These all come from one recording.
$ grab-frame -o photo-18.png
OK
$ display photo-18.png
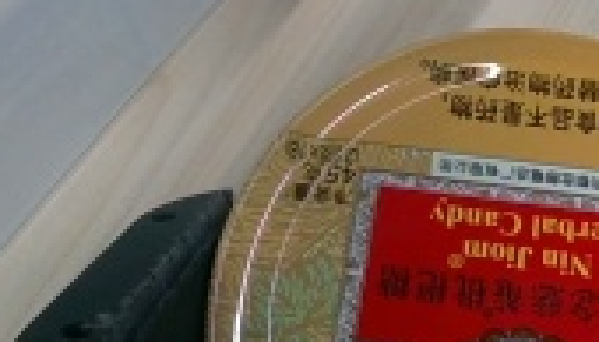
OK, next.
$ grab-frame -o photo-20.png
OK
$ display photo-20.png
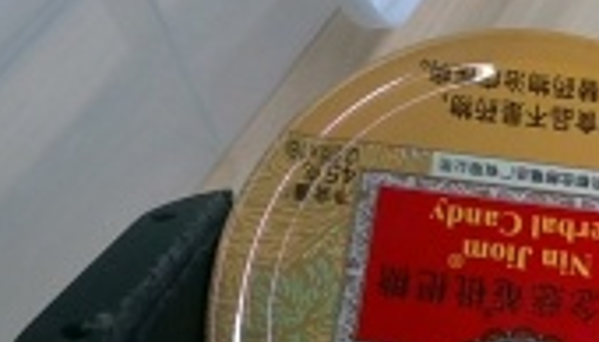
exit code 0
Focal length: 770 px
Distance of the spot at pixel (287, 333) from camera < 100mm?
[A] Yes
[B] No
A

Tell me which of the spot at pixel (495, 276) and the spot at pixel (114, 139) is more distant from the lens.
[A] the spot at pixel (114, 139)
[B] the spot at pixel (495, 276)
A

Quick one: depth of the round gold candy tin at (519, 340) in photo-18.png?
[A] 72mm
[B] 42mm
A

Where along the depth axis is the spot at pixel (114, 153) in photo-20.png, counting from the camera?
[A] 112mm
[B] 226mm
B

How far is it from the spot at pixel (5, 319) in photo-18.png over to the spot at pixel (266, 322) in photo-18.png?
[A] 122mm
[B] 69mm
A

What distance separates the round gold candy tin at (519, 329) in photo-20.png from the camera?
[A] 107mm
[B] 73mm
B

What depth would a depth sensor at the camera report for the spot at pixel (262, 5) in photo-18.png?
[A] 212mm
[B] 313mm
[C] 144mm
A

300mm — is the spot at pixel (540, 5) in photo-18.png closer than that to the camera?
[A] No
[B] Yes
B

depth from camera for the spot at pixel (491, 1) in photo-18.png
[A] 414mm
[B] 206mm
B

